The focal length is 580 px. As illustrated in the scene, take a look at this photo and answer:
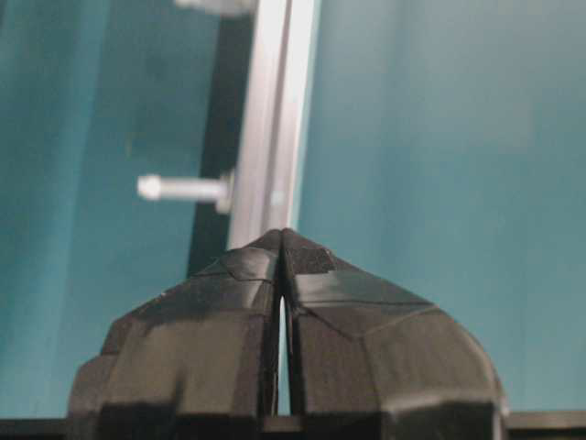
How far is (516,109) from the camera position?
33.7cm

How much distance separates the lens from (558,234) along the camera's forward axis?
32.6 centimetres

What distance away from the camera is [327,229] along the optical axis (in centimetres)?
33.8

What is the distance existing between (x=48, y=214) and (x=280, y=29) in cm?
16.4

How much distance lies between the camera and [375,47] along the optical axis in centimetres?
34.3

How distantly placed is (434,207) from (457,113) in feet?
0.186

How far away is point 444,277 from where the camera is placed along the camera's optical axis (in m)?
0.335

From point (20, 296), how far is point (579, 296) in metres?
0.309

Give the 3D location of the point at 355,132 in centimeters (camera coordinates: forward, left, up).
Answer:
(34.0, -4.3, 4.9)

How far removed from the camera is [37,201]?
32.7 centimetres

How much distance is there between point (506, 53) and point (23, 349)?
1.060ft

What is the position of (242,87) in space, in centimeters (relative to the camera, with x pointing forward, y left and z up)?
(33.5, 2.3, 7.4)

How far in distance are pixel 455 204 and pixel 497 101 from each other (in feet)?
0.214

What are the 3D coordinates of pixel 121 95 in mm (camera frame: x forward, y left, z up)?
(331, 91, 68)

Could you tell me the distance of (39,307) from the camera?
32.1 centimetres

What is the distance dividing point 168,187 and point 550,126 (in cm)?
22.2

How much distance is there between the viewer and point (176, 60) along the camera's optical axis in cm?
33.1

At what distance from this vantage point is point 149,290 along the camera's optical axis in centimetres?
32.8
